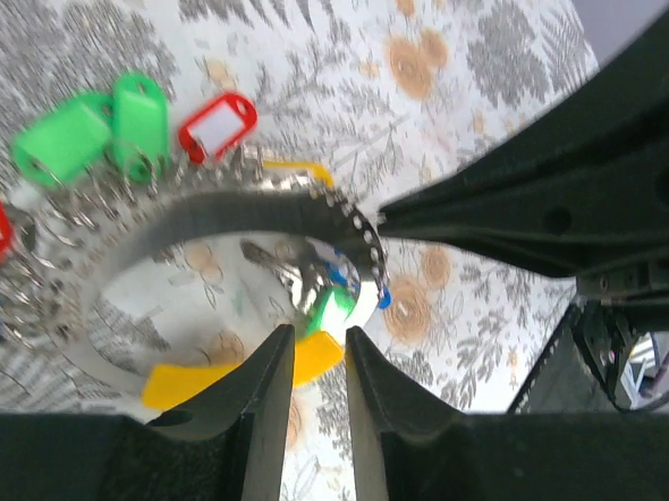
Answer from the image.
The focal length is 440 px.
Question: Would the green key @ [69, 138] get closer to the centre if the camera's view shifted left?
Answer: yes

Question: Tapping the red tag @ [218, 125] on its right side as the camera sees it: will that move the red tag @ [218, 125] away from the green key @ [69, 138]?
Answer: no

